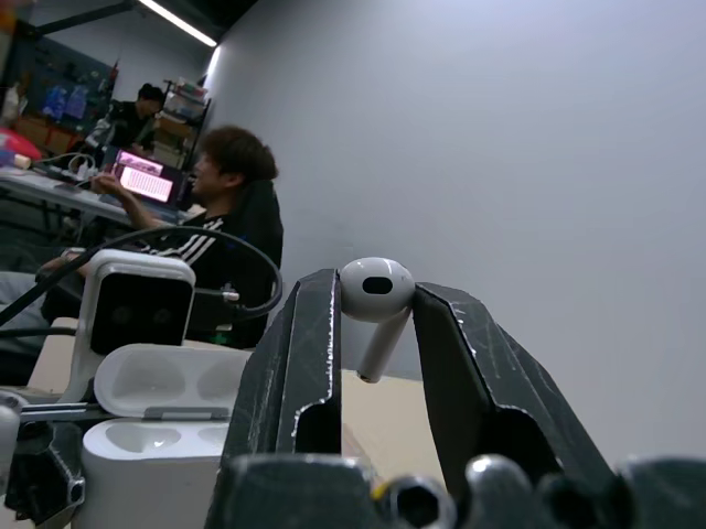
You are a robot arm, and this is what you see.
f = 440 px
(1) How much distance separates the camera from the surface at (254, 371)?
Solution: around 0.064 m
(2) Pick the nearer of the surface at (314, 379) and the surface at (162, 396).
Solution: the surface at (314, 379)
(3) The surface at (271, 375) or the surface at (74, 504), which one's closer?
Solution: the surface at (271, 375)
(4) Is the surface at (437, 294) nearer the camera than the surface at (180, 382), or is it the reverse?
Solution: the surface at (437, 294)
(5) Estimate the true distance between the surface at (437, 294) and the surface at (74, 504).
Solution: around 0.115 m
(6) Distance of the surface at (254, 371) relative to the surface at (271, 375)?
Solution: around 0.003 m
